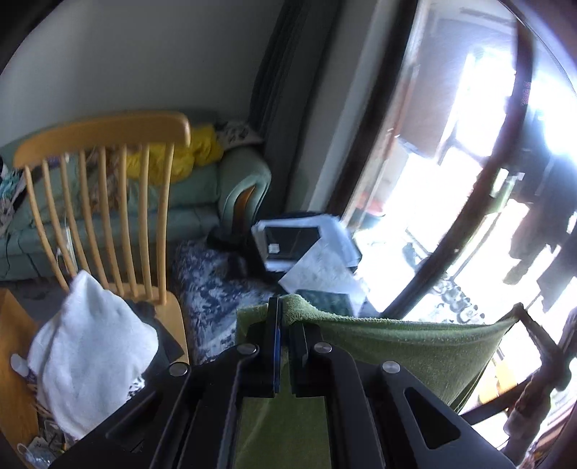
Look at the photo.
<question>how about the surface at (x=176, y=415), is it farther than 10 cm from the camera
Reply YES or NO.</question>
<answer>NO</answer>
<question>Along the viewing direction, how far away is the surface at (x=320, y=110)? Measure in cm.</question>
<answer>74.2 cm</answer>
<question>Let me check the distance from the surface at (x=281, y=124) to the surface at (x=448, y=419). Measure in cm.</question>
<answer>97.1 cm</answer>
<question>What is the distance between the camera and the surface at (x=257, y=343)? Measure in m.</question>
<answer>0.080 m</answer>
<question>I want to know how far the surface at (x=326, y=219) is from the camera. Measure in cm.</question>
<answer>89.2 cm</answer>
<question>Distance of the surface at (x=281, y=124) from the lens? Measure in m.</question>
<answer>0.841 m</answer>
